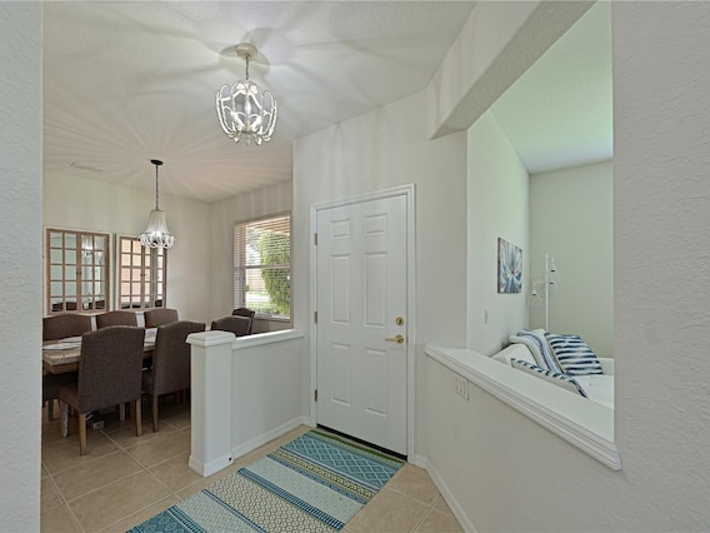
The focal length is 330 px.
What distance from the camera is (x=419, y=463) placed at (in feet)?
7.78

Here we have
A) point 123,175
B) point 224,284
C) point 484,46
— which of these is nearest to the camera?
point 484,46

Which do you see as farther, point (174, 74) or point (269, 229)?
point (269, 229)

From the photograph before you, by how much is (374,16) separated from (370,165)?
109 centimetres

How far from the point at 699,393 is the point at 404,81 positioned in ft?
7.44

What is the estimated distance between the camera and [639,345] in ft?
2.77

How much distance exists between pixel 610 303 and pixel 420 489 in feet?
10.5

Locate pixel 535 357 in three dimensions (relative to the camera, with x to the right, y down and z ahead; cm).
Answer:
(155, 78, 294)

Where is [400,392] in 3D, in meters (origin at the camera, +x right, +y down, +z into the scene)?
(0.33, 0.94, 2.50)

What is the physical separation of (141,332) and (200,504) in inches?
56.2

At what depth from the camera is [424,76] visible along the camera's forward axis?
228 centimetres

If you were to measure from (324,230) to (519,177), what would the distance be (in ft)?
7.91

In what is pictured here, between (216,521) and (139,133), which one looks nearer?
(216,521)

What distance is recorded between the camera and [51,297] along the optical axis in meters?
3.90

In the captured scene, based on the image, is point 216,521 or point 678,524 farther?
point 216,521

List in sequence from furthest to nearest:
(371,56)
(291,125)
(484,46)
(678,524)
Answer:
(291,125) → (371,56) → (484,46) → (678,524)

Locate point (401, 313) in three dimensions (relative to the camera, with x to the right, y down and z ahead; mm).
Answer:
(345, 352, 2510)

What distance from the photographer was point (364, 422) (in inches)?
105

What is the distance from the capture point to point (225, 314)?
5.39m

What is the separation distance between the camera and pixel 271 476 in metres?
2.21

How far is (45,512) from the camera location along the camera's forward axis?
1818 millimetres

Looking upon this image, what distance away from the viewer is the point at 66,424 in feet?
9.13

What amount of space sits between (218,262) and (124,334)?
9.87 feet
